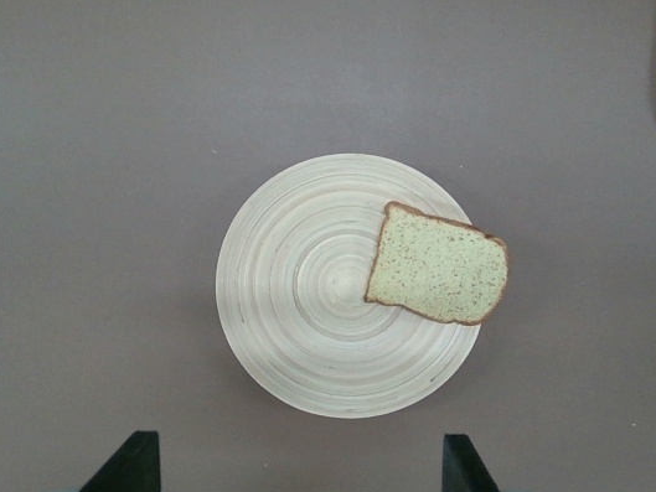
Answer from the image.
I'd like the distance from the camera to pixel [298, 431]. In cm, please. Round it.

Around 59 cm.

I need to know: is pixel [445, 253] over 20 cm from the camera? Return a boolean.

True

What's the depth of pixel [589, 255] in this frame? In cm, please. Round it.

Around 55 cm.

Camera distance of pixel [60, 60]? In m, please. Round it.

Around 0.55 m.

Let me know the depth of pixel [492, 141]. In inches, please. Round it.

Around 21 in.

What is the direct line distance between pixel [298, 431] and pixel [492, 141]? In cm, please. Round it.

Around 42 cm.

